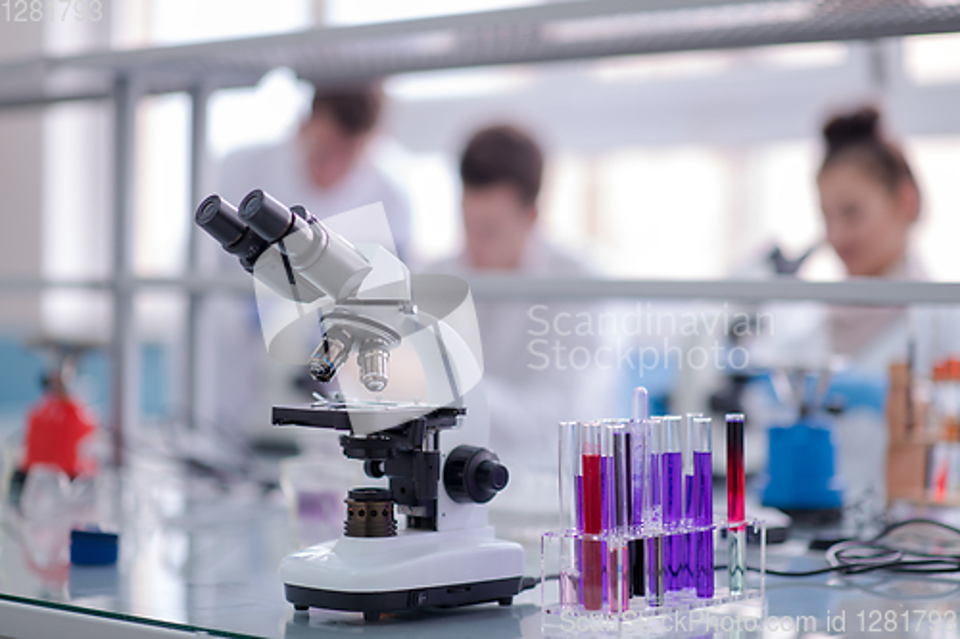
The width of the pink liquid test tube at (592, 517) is 13 mm.
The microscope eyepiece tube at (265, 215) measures 27 mm across.
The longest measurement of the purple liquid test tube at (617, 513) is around 145 mm.
